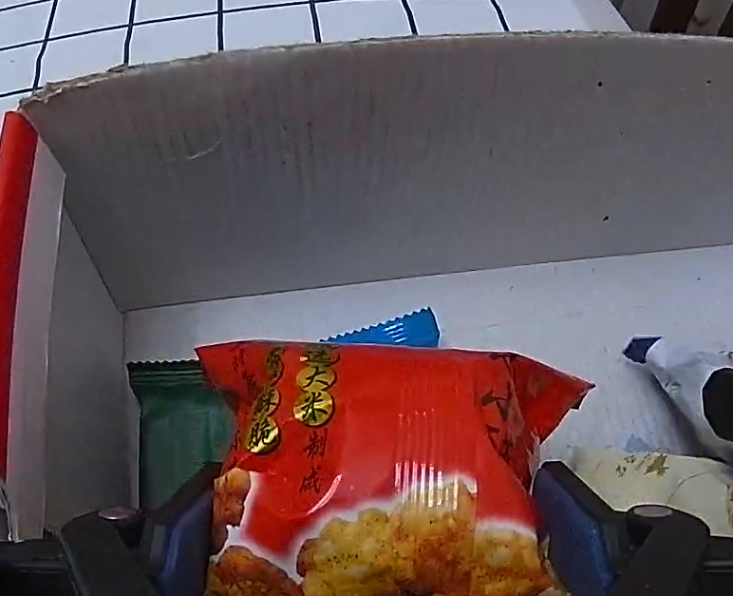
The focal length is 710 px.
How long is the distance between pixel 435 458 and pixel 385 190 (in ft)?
0.369

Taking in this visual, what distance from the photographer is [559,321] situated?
0.837 ft

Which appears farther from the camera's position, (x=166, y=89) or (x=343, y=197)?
(x=343, y=197)

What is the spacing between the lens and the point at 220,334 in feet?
0.811

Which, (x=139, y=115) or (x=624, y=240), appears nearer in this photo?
(x=139, y=115)

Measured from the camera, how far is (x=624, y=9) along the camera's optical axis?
817 mm

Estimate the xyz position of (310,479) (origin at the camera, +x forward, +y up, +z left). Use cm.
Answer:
(12.3, -3.2, 1.0)

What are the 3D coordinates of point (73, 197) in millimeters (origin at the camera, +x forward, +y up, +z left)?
(193, 29, 85)

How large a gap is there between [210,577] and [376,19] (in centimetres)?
29.0

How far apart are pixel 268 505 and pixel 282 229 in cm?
11.9

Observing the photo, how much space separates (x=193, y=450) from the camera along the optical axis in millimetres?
215

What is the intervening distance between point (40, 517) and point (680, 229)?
239 millimetres

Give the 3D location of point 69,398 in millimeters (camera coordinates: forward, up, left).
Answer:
(171, -26, 77)

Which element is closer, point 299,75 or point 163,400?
point 299,75

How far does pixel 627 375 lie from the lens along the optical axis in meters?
0.246

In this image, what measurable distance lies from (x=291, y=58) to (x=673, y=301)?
0.579 feet

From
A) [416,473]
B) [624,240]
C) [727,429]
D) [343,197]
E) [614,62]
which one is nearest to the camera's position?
[416,473]

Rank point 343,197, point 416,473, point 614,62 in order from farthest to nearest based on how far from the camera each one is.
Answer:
point 343,197 > point 614,62 > point 416,473

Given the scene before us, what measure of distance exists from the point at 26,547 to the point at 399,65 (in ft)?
0.463

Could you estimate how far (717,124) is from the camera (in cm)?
20.8

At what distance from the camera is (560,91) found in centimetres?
19.1

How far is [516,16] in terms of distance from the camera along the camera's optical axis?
0.342 metres

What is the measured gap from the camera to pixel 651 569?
79 mm
